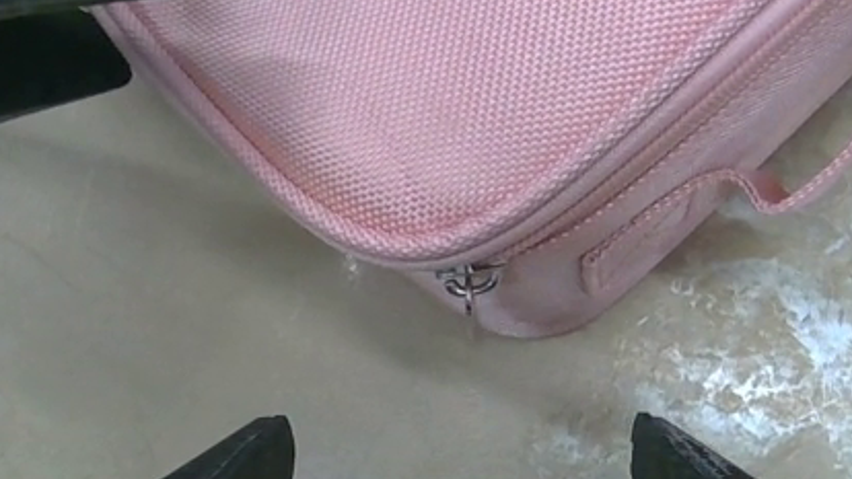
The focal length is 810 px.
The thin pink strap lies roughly 13.1 cm from the fingertips.
